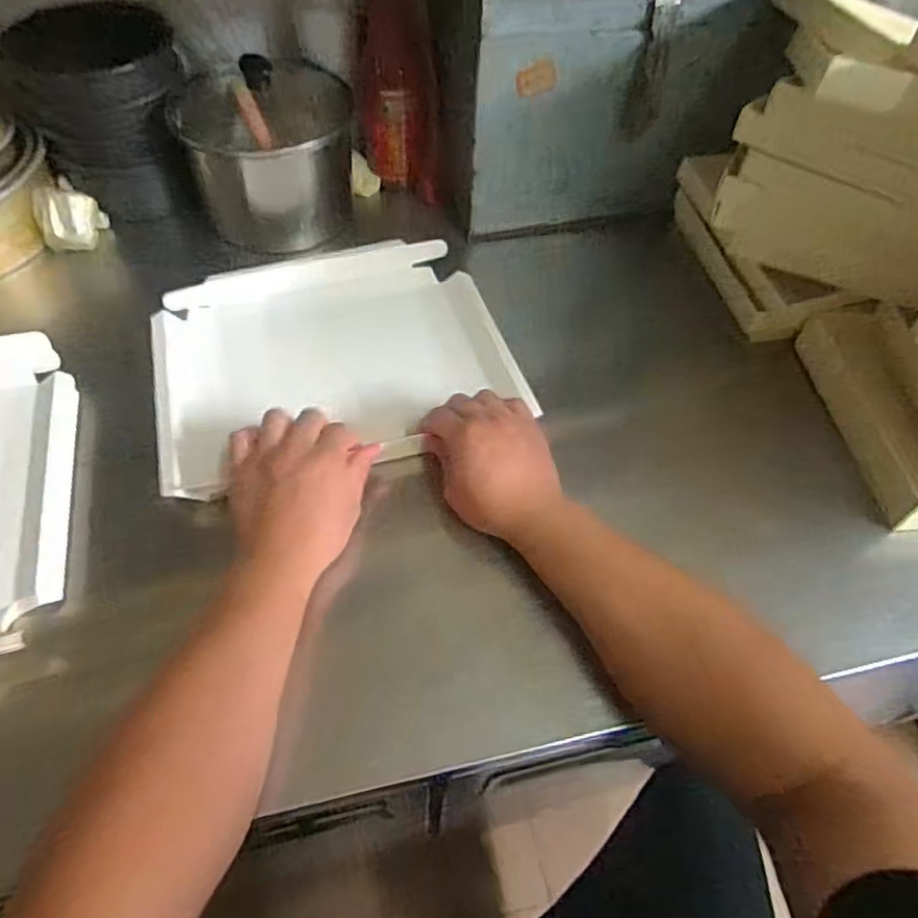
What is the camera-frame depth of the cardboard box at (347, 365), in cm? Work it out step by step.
Opposite edges: (157, 469), (530, 385)
True span parallel to the image plane ~ 38.2 cm
Span in the image = sqrt((530 - 157)**2 + (469 - 385)**2) = 382 px
Focal length ~ 650 px
Depth = focal length * true span / span in the image = 650 * 38.2 / 382 = 65.0 cm
